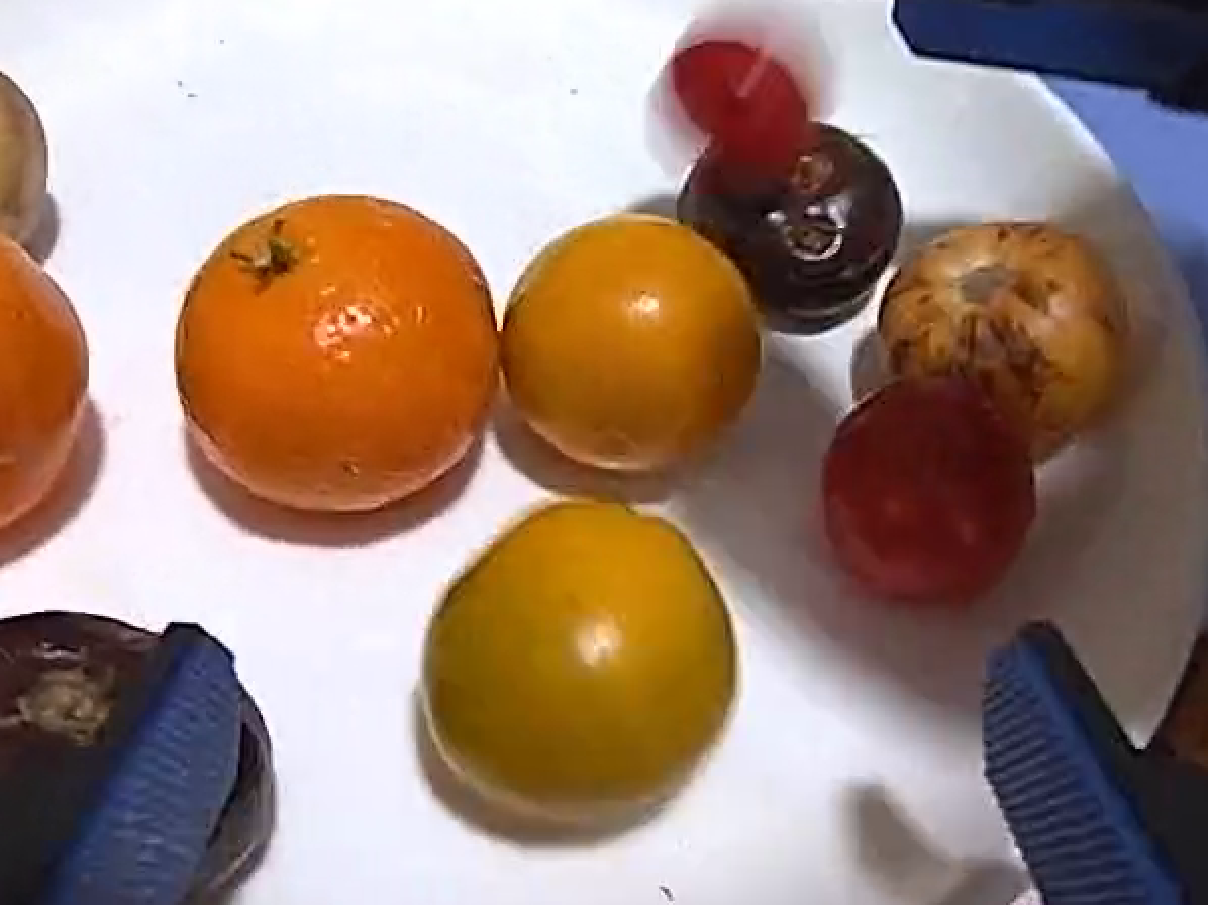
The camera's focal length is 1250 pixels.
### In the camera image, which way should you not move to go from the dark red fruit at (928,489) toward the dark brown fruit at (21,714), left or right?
right

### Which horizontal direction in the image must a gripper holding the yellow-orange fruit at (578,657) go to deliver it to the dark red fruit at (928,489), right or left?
right

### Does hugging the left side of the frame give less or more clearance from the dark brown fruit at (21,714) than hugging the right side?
less

